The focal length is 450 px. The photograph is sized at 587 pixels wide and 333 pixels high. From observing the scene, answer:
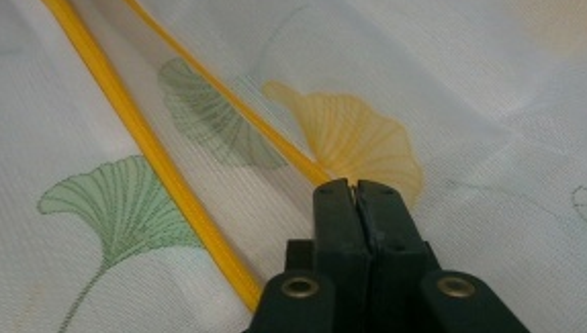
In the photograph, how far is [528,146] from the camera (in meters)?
0.118

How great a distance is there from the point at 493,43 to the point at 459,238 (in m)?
0.068

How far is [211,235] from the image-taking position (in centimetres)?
11.1

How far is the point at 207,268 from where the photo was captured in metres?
0.108

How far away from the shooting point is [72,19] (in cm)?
15.3

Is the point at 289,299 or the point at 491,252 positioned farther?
the point at 491,252

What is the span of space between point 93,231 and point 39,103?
50 mm

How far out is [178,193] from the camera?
11.8 cm

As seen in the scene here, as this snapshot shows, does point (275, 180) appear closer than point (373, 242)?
No

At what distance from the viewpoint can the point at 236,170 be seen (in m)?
0.121

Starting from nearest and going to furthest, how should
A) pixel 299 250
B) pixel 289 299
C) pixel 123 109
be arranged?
pixel 289 299, pixel 299 250, pixel 123 109

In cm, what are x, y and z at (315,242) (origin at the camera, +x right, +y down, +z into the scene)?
(0.4, 1.4, 8.1)

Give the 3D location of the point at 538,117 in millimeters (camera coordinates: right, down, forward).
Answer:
(69, -14, 123)

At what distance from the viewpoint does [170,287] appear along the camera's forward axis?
0.348 ft

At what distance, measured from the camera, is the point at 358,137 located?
0.401ft

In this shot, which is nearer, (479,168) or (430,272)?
(430,272)

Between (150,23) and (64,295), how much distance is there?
8.9 cm

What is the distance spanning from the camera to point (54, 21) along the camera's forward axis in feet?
0.505

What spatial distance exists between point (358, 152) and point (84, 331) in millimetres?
79

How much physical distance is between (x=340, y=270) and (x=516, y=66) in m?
0.094

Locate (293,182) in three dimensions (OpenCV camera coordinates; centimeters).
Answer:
(0.0, 0.4, 11.8)

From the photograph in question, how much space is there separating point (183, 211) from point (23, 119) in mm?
61

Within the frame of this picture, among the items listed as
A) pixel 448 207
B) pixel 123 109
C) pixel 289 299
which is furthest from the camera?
pixel 123 109
